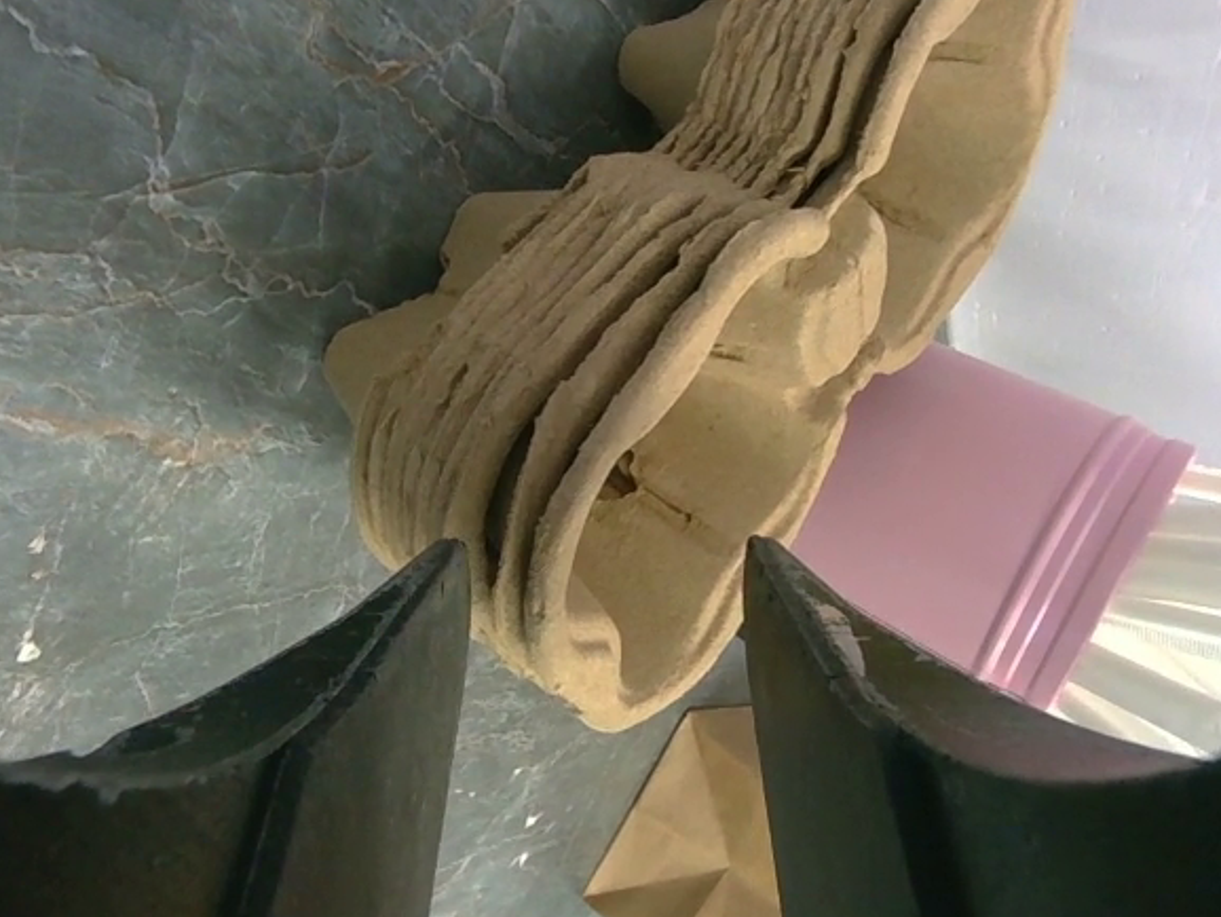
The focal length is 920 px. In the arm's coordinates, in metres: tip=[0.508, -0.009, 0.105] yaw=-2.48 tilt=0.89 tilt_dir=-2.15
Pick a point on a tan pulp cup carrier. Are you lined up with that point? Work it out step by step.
Tan pulp cup carrier: pixel (596, 396)
Going straight down, the gripper lands at: (510, 500)
Gap right in the picture ≈ 0.013 m
Gap up in the picture ≈ 0.019 m
Picture right, in the arm's axes = (cos(yaw), sin(yaw)) = (cos(-2.48), sin(-2.48)) = (-0.789, -0.614)
Picture up, in the arm's axes = (-sin(yaw), cos(yaw)) = (0.614, -0.789)
Move = gap right × picture right + gap up × picture up = 0.013 × (-0.789, -0.614) + 0.019 × (0.614, -0.789) = (0.001, -0.023) m
Target = tip + move = (0.508, -0.009) + (0.001, -0.023) = (0.509, -0.032) m
Distance to move = √(0.001² + (-0.023)²) = 0.023 m
Lined up (within 0.02 m)? 0.023 ≥ 0.02, so no
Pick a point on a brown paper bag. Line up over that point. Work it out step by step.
Brown paper bag: pixel (683, 880)
Going straight down, the gripper lands at: (510, 500)
Gap right in the picture ≈ 0.134 m
Gap up in the picture ≈ -0.373 m
Picture right, in the arm's axes = (cos(yaw), sin(yaw)) = (cos(-2.48), sin(-2.48)) = (-0.789, -0.614)
Picture up, in the arm's axes = (-sin(yaw), cos(yaw)) = (0.614, -0.789)
Move = gap right × picture right + gap up × picture up = 0.134 × (-0.789, -0.614) + (-0.373) × (0.614, -0.789) = (-0.335, 0.212) m
Target = tip + move = (0.508, -0.009) + (-0.335, 0.212) = (0.173, 0.203) m
Distance to move = √((-0.335)² + 0.212²) = 0.396 m
Lined up before the move (within 0.02 m)? 0.396 ≥ 0.02, so no
